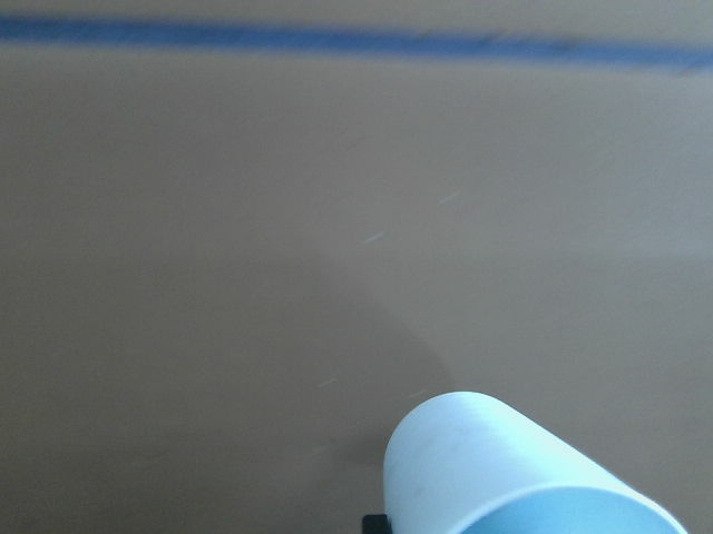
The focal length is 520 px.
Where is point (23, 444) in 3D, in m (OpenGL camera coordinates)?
(-0.141, -0.074, -0.219)

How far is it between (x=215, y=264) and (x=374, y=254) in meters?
0.071

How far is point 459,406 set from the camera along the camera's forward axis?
0.189 meters

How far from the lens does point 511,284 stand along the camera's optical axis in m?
0.250

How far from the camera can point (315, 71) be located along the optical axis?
0.743ft

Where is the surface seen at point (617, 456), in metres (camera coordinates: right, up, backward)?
(0.135, -0.097, -0.268)

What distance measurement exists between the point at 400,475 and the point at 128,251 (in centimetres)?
14.4

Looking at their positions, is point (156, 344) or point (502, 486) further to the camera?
point (156, 344)

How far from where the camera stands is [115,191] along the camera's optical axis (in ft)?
0.712

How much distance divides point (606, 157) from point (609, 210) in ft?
0.085

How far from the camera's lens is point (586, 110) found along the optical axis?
24.8cm

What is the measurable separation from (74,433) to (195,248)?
0.095 m

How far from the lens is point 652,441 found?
27.1 cm

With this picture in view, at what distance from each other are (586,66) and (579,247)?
8.7 centimetres

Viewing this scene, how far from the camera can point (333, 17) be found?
22.6 centimetres

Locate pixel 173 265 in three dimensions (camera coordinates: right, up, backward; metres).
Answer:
(-0.079, 0.002, -0.223)

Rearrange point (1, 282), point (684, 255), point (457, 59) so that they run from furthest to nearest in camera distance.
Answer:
point (684, 255) > point (457, 59) > point (1, 282)

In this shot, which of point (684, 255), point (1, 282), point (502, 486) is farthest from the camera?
point (684, 255)

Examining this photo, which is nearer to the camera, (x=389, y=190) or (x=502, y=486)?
(x=502, y=486)

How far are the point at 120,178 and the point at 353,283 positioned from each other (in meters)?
0.109

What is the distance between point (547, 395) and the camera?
0.258 metres

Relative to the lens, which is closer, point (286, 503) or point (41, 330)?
point (41, 330)

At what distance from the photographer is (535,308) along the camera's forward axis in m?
0.253
